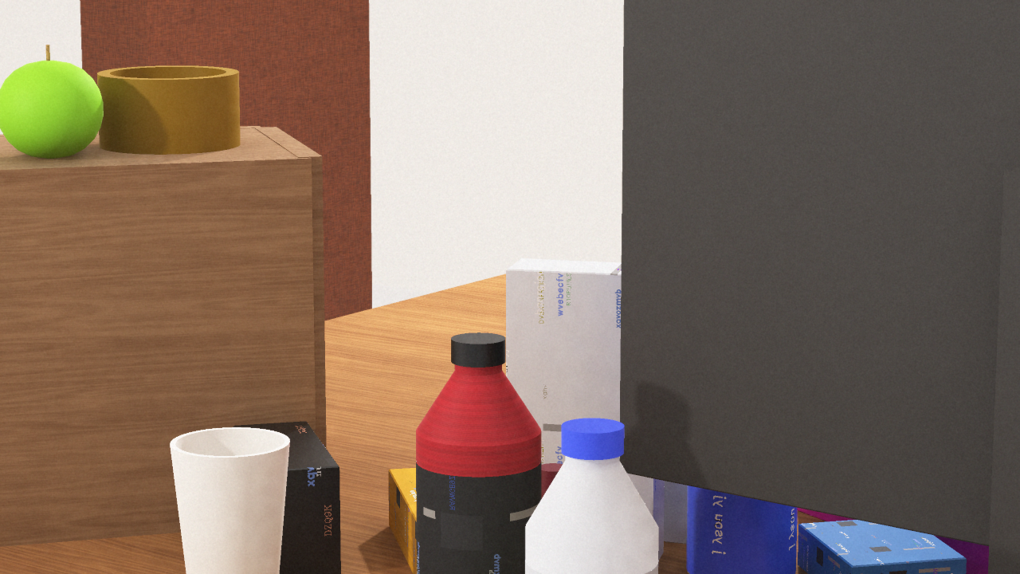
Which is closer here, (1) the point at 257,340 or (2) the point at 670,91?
(2) the point at 670,91

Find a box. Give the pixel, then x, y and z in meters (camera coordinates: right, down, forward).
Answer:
(872, 550), at (0.214, 0.155, 1.414)

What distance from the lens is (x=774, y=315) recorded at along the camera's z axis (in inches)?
51.52

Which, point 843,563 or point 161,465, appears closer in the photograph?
point 843,563

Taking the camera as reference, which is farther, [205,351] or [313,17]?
[313,17]

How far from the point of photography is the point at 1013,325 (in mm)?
1191

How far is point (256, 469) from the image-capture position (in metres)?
1.32

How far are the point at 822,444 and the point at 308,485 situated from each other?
322 millimetres

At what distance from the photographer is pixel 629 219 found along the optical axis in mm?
1360

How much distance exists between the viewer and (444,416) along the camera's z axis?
4.272 feet

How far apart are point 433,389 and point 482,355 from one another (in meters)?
0.64

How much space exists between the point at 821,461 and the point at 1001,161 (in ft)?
0.66

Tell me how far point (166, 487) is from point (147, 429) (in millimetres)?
41

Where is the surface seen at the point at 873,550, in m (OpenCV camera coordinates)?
(0.214, 0.155, 1.414)

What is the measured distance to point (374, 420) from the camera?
6.019 ft

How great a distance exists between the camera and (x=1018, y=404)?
1.20m

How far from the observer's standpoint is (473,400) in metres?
1.30

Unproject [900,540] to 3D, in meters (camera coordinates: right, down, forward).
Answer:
(0.234, 0.152, 1.433)
